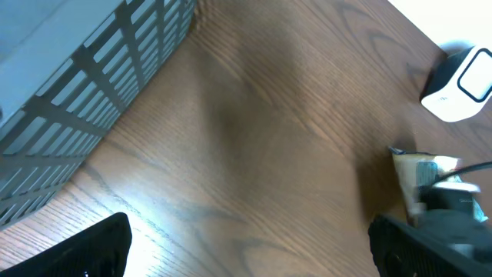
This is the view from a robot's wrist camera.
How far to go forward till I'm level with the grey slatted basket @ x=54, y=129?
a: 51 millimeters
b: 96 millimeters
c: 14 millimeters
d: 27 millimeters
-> b
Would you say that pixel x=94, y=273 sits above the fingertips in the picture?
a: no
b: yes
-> a
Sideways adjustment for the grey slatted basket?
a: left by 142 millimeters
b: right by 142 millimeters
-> a
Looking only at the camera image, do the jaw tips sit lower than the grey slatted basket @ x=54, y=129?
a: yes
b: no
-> a
